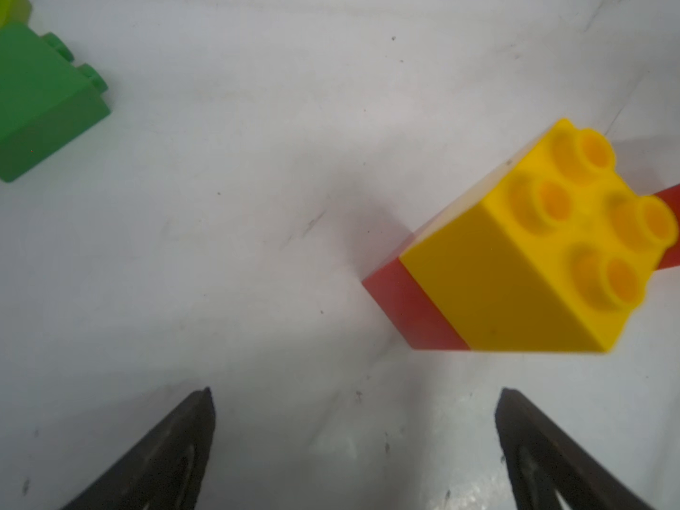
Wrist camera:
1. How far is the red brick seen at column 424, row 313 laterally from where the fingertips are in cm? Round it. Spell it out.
Right: two centimetres
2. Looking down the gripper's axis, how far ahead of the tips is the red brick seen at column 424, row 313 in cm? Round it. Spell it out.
One centimetre
